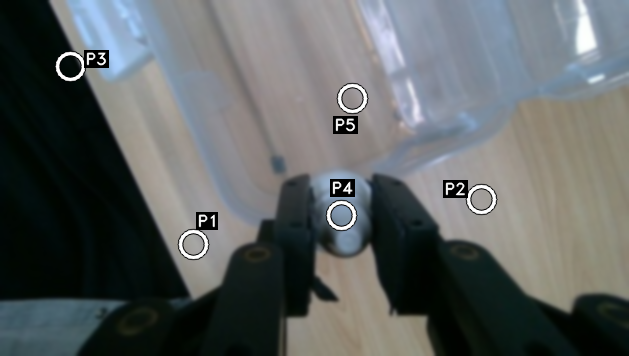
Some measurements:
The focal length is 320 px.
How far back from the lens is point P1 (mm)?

280 millimetres.

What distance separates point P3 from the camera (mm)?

286 millimetres.

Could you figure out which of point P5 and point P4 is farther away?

Point P5.

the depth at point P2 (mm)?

304 millimetres.

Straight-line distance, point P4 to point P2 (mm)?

259 millimetres.

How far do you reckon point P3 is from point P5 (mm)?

253 millimetres.

